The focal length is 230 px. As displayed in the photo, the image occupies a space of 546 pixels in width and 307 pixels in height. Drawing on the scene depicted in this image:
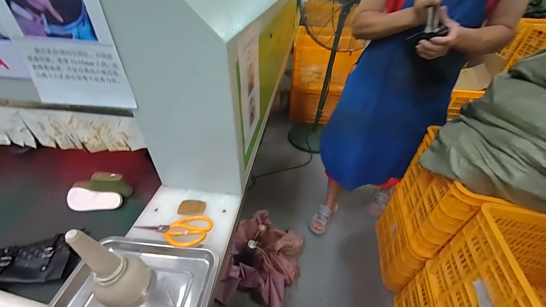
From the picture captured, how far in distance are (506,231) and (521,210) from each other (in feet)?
0.401

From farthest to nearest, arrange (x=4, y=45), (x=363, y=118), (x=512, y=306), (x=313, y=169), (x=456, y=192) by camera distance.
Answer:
(x=313, y=169), (x=363, y=118), (x=456, y=192), (x=512, y=306), (x=4, y=45)

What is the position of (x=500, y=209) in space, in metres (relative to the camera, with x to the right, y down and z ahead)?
(0.691, 0.170, 0.700)

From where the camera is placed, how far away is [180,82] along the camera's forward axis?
1.803ft

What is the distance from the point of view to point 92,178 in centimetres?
65.4

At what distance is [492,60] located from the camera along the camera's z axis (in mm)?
1356

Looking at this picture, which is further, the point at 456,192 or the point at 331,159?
the point at 331,159

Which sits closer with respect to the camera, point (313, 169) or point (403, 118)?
point (403, 118)

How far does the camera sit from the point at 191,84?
0.564 m

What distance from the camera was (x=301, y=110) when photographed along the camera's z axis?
2311 millimetres

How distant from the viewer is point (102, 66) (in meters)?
0.465

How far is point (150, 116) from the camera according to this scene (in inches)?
21.28

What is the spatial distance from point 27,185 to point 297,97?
76.98 inches

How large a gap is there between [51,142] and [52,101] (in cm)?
20.1

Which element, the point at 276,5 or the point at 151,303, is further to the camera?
the point at 276,5

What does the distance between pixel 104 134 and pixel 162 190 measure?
0.210 m

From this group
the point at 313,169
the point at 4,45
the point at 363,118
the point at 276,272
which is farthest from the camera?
the point at 313,169

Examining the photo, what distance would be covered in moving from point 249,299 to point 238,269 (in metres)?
0.188

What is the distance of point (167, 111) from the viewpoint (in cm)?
55.9

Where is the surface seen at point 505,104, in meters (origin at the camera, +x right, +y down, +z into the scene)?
(0.695, -0.147, 0.689)

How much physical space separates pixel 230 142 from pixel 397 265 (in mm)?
1029

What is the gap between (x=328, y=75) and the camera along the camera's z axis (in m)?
1.845

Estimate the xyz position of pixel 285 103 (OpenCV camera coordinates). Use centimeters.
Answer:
(14.5, -56.9, 263.4)
